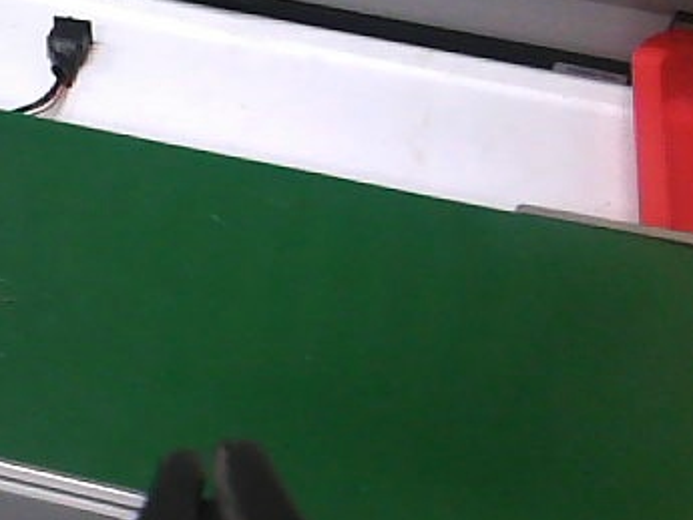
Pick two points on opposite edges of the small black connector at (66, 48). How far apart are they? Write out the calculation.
Real span ≈ 3.3 cm
Edge pixels: (56, 77), (77, 20)
Span in the image = √((77 − 56)² + (77 − 20)²) = 61 px
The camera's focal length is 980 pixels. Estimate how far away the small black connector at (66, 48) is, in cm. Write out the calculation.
Depth = focal length × real span ÷ span in the image = 980 × 3.3 ÷ 61 = 53.0 cm
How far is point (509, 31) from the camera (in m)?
0.511
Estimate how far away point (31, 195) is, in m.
0.367
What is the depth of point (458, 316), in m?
0.339
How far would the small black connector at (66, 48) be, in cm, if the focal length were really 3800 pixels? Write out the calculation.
Depth = focal length × real span ÷ span in the image = 3800 × 3.3 ÷ 61 = 205.6 cm
